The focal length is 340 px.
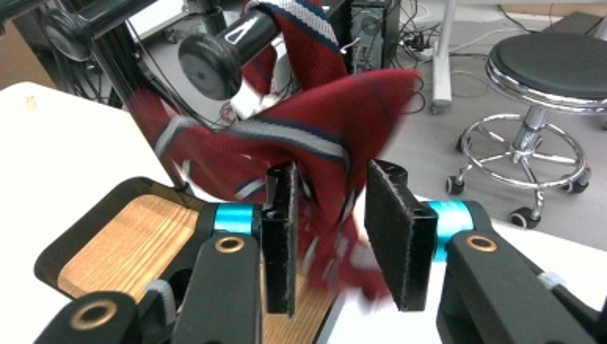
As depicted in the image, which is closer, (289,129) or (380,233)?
(380,233)

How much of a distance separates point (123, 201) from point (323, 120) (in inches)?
8.75

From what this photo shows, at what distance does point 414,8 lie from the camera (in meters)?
2.28

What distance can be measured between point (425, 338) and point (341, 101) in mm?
157

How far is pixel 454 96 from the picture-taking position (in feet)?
4.88

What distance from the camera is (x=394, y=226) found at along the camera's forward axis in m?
0.08

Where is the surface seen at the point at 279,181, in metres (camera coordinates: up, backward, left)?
(-0.003, -0.096, 0.007)

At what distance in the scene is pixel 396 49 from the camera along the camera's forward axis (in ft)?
5.62

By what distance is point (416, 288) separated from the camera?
7.9cm

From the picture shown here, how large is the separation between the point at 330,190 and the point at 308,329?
0.11 meters

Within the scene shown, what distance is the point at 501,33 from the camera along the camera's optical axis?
6.123 ft

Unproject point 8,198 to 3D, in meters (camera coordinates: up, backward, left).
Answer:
(-0.025, -0.318, 0.282)

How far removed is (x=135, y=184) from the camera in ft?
0.91

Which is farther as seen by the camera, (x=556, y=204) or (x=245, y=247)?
(x=556, y=204)

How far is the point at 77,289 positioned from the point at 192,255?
199 mm

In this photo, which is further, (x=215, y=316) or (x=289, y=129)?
(x=289, y=129)

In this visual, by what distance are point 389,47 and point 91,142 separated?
149.8 cm

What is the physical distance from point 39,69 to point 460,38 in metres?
2.17

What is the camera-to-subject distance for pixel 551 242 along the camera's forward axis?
253mm

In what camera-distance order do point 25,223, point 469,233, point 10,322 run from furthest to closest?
point 25,223 → point 10,322 → point 469,233

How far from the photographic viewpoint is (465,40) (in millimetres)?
1859

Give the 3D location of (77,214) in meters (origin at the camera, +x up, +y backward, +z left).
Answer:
(-0.037, -0.295, 0.199)

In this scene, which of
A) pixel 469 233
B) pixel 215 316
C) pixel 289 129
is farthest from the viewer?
pixel 289 129
